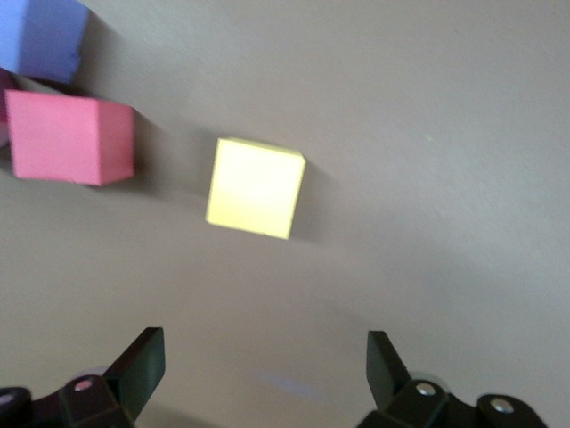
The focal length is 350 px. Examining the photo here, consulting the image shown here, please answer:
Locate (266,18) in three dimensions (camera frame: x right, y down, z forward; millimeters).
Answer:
(-17, -160, 275)

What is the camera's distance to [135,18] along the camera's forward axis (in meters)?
0.27

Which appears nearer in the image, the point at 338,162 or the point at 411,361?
the point at 338,162

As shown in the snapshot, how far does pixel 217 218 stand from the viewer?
0.25 m

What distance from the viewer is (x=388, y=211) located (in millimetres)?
316

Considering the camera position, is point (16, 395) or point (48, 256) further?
point (48, 256)

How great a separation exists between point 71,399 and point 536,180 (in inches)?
14.44

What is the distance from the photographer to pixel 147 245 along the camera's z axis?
0.32 meters

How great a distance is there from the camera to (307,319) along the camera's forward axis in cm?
34.2

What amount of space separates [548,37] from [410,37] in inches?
4.45

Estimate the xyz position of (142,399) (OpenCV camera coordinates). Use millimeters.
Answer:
(-54, 68, 128)

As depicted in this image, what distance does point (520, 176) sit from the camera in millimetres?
309

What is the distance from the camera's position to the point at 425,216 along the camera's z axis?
0.32 metres

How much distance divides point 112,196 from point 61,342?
16.5 centimetres

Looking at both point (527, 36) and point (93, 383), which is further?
point (527, 36)

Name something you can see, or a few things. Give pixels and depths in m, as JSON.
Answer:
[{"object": "yellow block", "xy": [256, 187], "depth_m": 0.245}]

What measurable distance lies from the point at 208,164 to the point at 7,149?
0.18 m

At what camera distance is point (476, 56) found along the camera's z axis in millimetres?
284
